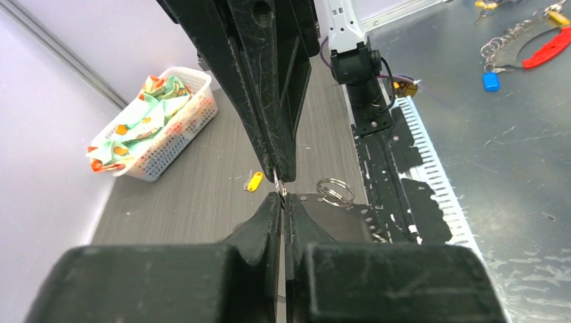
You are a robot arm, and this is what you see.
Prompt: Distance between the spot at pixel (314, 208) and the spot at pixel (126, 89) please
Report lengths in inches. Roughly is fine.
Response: around 32 inches

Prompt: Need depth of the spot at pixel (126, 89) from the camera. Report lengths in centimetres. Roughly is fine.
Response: around 97 centimetres

